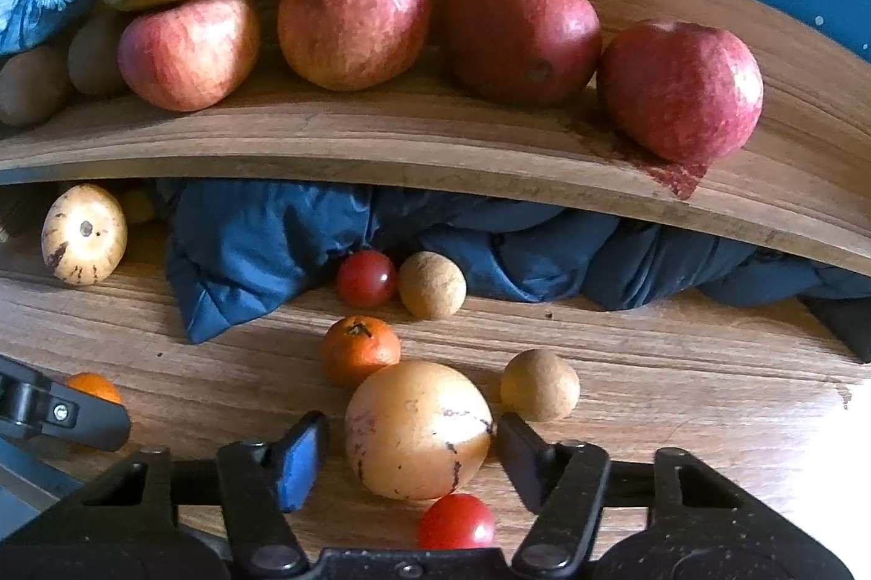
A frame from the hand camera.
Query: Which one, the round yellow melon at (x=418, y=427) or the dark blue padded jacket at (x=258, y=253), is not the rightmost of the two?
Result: the dark blue padded jacket
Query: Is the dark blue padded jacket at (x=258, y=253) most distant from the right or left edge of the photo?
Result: right
